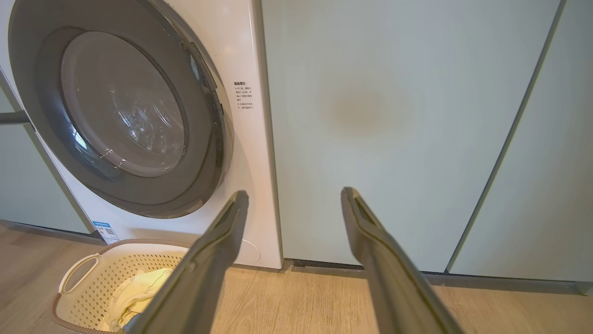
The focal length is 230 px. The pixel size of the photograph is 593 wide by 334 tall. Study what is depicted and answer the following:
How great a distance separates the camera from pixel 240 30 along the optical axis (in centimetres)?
34.7

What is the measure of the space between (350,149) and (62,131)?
0.631 metres

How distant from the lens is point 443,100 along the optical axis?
0.357m

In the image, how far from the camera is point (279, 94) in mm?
390

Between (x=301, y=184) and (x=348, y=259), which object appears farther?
(x=348, y=259)

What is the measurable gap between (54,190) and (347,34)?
0.870 m

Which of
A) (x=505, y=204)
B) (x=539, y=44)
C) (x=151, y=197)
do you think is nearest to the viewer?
(x=539, y=44)

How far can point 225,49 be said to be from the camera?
0.365 meters

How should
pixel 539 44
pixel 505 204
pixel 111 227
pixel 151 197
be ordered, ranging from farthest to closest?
pixel 111 227, pixel 151 197, pixel 505 204, pixel 539 44

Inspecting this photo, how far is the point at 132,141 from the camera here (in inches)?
20.25

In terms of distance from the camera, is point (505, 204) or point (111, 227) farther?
point (111, 227)

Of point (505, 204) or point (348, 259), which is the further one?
point (348, 259)

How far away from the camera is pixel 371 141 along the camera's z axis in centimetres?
40.9

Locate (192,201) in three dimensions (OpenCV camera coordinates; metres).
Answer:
(-0.222, 0.075, 0.491)

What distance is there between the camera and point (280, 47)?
35.2 cm

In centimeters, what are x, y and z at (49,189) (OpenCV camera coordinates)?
(-71.7, 6.8, 63.3)

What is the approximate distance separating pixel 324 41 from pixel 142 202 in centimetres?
52.4

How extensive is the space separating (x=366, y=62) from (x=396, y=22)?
6.4 cm

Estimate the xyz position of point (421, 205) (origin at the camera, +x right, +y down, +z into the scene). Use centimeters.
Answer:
(25.8, 8.1, 46.4)

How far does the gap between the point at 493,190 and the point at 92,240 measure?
121.4 cm

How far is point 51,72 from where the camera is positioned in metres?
0.433

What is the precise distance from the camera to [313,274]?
0.653 meters

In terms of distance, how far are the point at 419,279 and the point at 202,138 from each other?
42.1 centimetres
